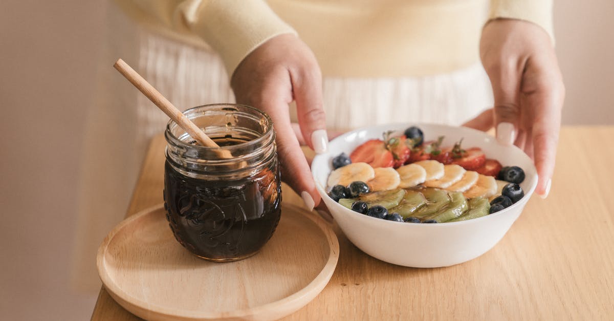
**Please work out how wide the glass jar is. [centimeters] Tell me briefly.**
The glass jar measures 7.9cm across.

**In the real world, how long is the bowl of fruit @ <423, 192>, in centimeters? Answer in a sentence.**
The true length of the bowl of fruit @ <423, 192>, not its pixel size, is 16.0cm.

**Planning a pinch grasp on the white bowl @ <418, 234>: how wide is it, in centimeters? Answer in a sentence.**
The span of the white bowl @ <418, 234> from edge to edge is 13.8cm.

**Estimate the distance between the camera and the glass jar. [centimeters] Answer in a sentence.**
The camera sees the glass jar at a depth of 60.0cm.

**Along whichever side is longest, how long is the wooden tray, in centimeters? Answer in a sentence.**
Judging from the image, the wooden tray is about 16.4cm long.

